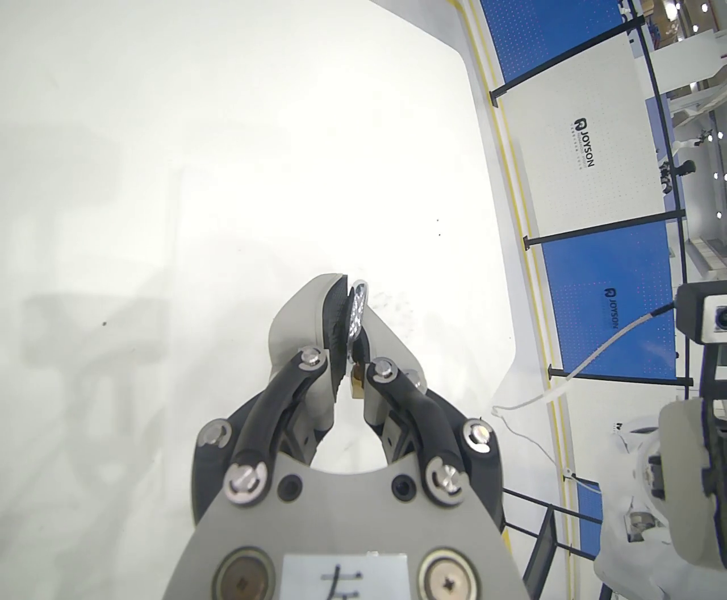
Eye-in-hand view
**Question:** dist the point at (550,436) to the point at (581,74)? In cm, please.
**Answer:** About 358.0 cm.

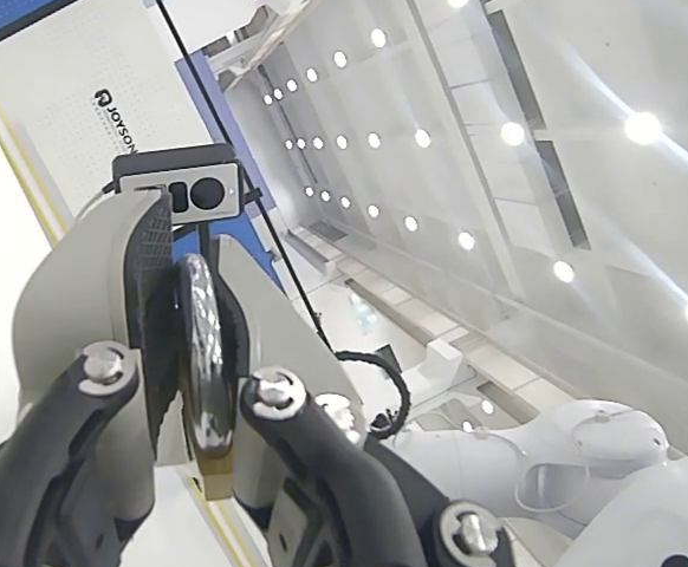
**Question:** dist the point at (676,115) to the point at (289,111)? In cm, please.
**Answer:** About 410.8 cm.

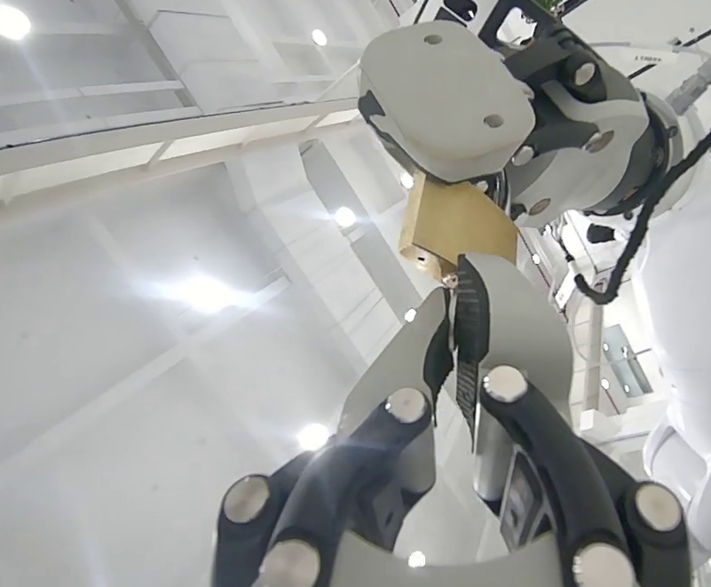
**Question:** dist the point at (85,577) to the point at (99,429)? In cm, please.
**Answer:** About 86.0 cm.

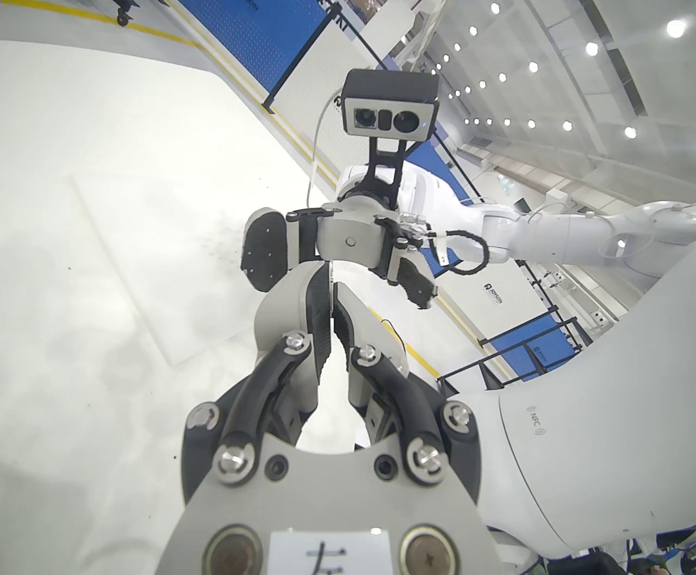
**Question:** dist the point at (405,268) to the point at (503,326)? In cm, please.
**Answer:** About 429.0 cm.

